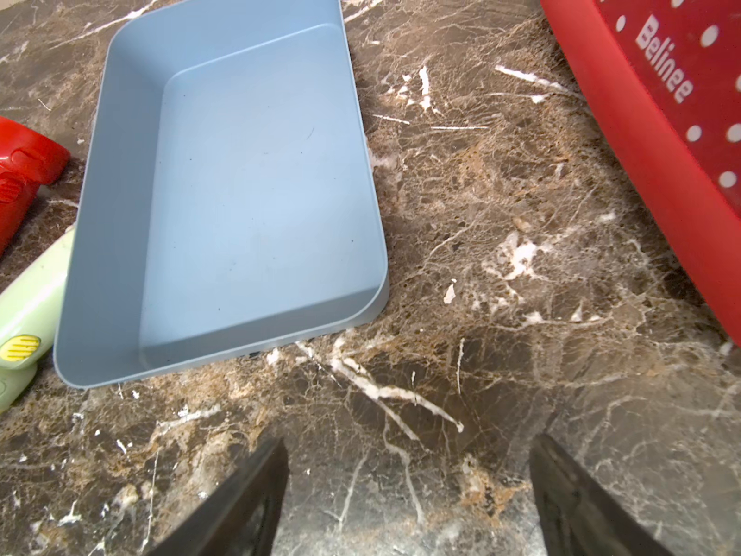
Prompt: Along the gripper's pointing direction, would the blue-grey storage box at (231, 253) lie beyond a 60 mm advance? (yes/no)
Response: yes

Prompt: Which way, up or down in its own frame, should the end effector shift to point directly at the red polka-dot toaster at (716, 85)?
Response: up

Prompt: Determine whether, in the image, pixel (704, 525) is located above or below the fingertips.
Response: below

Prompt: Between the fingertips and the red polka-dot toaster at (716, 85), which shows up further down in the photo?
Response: the fingertips

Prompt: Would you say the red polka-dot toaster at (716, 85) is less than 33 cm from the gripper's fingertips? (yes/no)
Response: yes

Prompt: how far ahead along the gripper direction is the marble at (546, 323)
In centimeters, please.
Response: about 8.2 cm

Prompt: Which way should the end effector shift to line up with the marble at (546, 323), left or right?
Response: right

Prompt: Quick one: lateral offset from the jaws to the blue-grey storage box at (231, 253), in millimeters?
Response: 124 mm to the left

